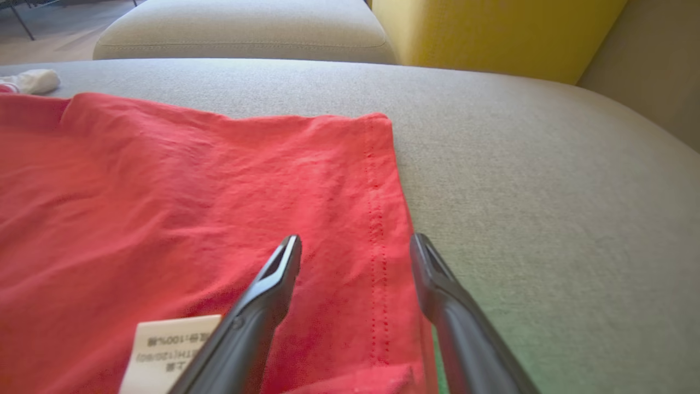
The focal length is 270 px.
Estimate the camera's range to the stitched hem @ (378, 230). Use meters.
Around 0.123 m.

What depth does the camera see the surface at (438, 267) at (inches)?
Close to 3.4 in.

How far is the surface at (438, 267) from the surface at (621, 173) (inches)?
Close to 7.8 in.

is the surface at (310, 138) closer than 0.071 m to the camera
no

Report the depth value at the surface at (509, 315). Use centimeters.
It's about 11.0 cm away.

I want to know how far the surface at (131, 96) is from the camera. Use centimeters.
It's 19.7 cm away.

